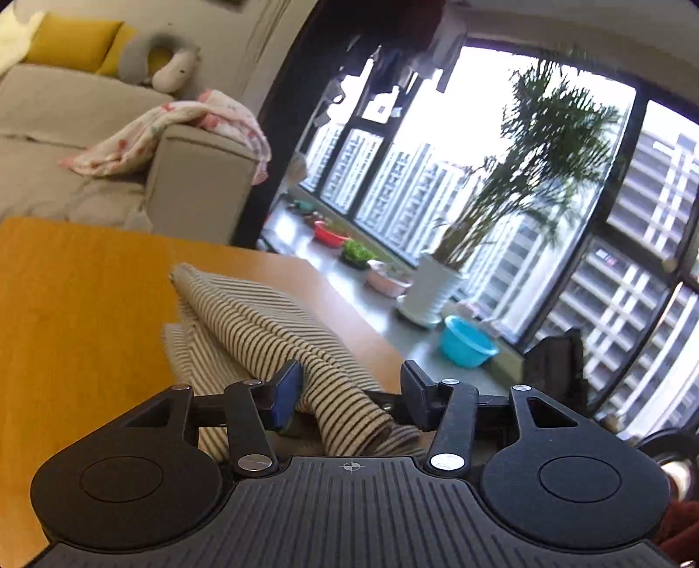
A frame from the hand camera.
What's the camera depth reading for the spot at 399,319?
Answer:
6.6 feet
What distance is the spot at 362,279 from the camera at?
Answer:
7.7 feet
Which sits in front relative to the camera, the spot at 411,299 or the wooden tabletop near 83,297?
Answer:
the wooden tabletop near 83,297
